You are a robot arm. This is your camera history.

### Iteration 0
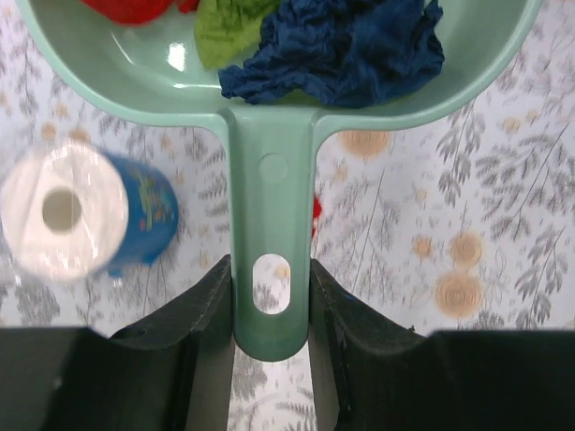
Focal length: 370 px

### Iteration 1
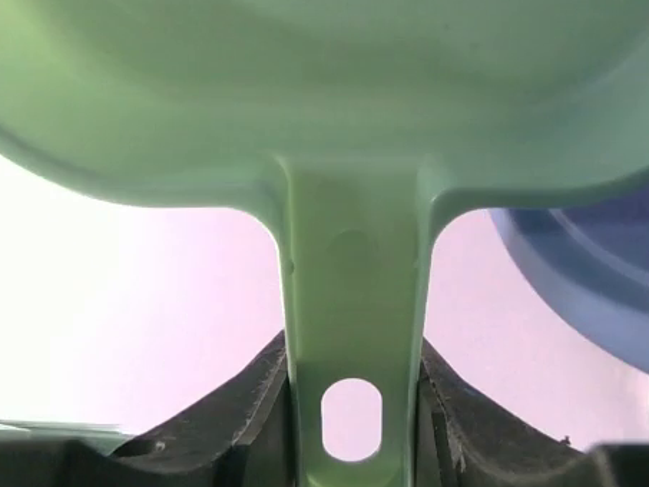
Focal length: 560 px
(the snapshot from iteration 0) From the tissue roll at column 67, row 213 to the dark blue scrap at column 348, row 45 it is 10 in.
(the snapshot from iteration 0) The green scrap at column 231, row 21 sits 5 in from the camera.
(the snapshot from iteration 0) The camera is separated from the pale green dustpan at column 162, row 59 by 5 in.
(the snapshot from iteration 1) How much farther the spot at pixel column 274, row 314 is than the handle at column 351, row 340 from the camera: 19 in.
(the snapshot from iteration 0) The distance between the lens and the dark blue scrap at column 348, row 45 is 4 in.
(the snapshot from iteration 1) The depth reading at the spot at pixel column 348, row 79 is 4 in.
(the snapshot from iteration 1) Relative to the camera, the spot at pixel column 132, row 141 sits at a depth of 4 in.
